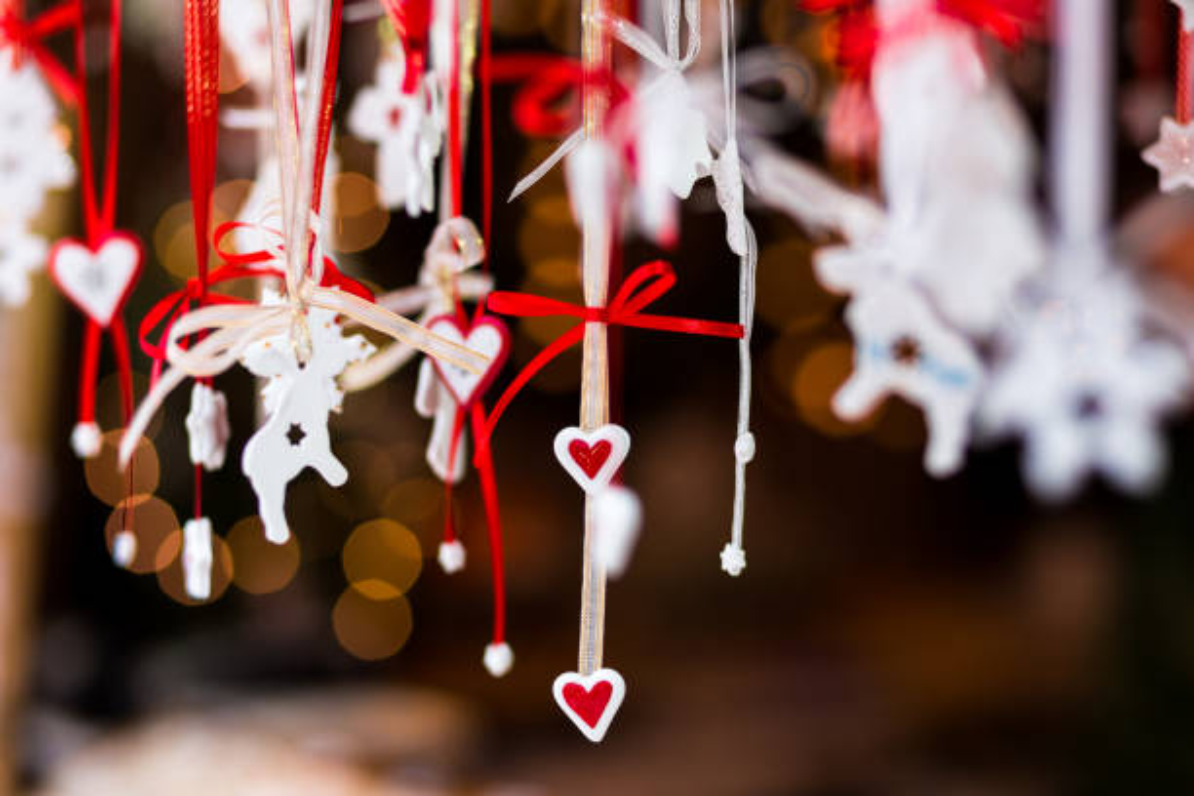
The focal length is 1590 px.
Straight-line distance, the white reindeer ornament at pixel (297, 412) to the red ribbon at pixel (609, 315)?
A: 18.5 centimetres B: 11.5 centimetres C: 7.1 centimetres D: 4.4 centimetres
Answer: C
Report the point-to-point distance between point (203, 104) and point (266, 447).
A: 14.6 centimetres B: 8.0 centimetres
Answer: B
What's the depth to the white reindeer ornament at pixel (297, 412)?
A: 34.3 centimetres B: 15.6 centimetres C: 3.2 centimetres D: 7.1 centimetres
Answer: A
what is distance of the red ribbon at pixel (609, 315) to the camera
A: 33.6 centimetres B: 49.5 centimetres C: 22.8 centimetres D: 73.0 centimetres
Answer: A
